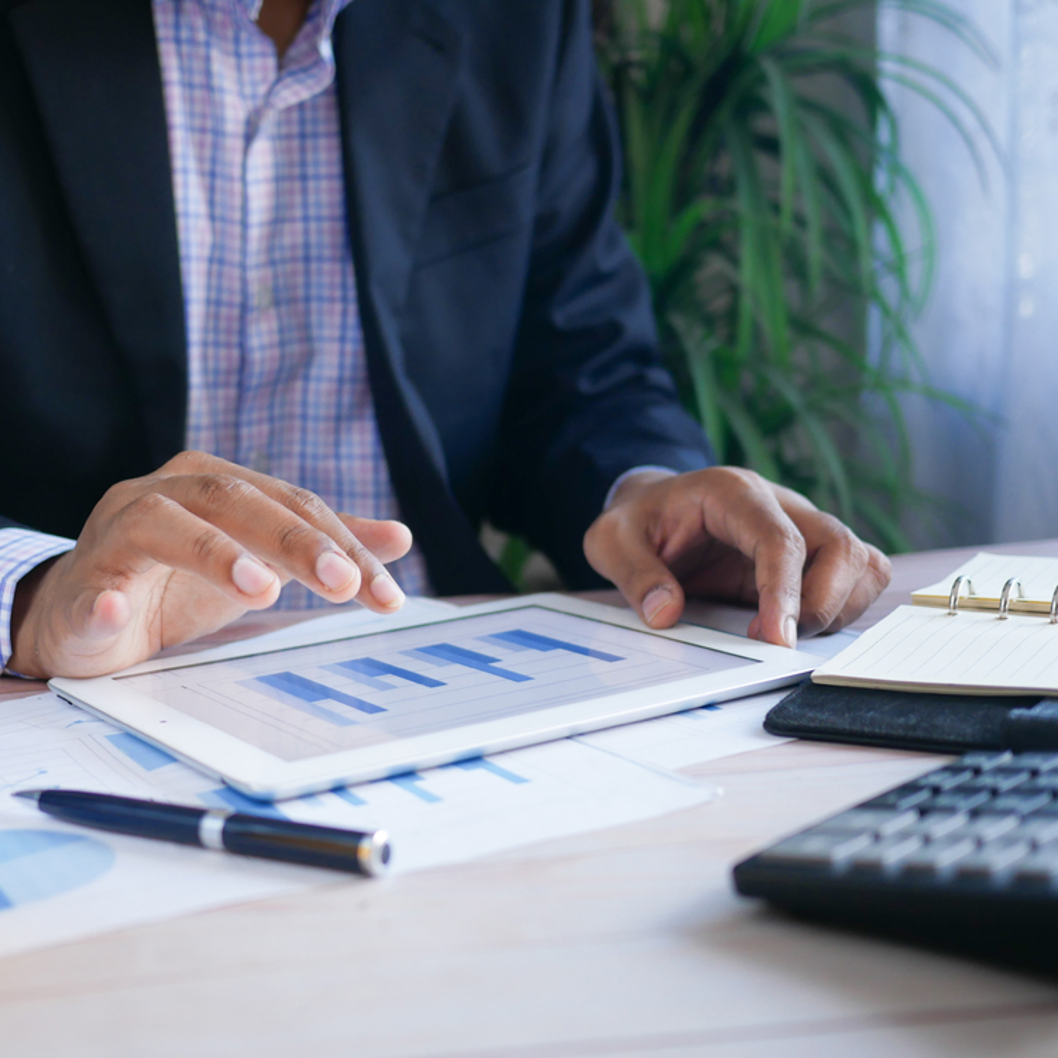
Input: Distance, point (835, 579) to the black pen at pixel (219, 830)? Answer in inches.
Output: 12.9 inches.
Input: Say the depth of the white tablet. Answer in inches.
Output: 24.7 inches.
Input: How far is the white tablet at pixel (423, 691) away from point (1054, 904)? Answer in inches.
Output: 10.8 inches.
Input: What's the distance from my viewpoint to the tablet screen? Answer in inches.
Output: 25.4 inches.
